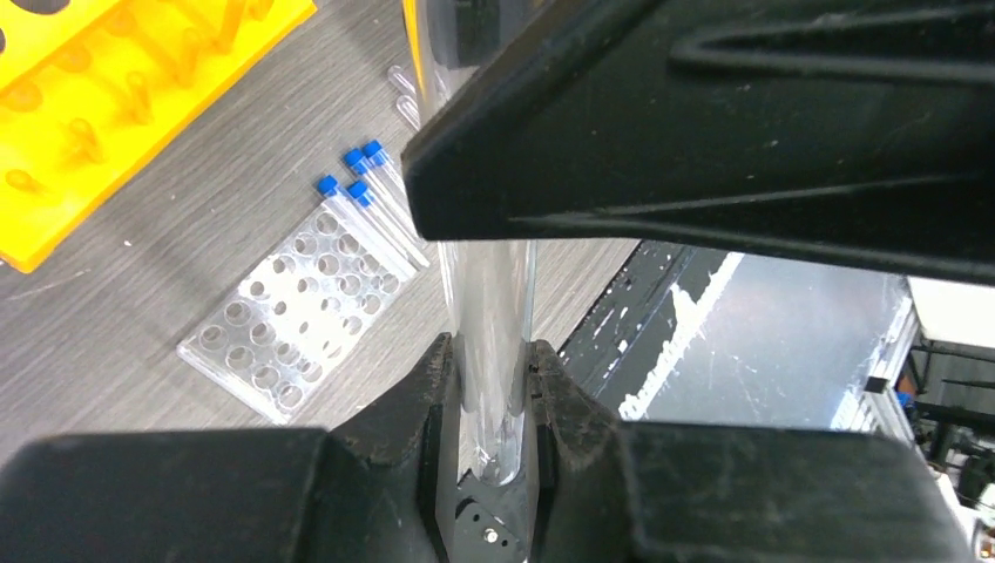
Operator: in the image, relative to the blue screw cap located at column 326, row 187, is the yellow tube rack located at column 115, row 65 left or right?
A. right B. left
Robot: B
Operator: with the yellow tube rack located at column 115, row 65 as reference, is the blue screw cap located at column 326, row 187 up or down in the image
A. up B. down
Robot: B
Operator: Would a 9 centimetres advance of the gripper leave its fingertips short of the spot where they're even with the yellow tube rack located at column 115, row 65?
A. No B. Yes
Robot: B
